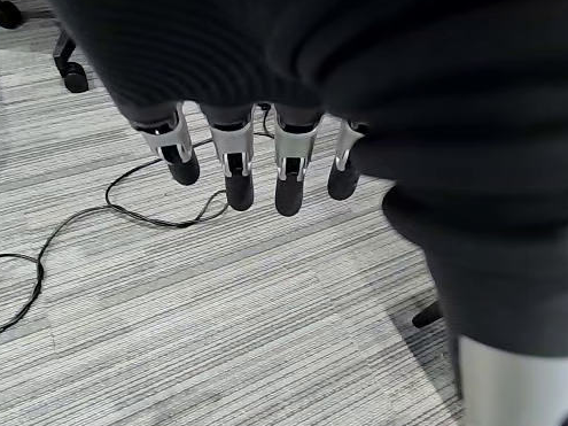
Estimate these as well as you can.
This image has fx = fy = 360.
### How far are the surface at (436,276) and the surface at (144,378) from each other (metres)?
0.589 m

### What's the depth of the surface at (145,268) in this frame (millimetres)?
643 mm

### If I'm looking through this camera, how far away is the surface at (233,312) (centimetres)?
62.3 cm

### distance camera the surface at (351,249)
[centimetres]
74.4 cm

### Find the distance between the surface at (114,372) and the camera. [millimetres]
536 mm

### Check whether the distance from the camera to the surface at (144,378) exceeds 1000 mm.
nope

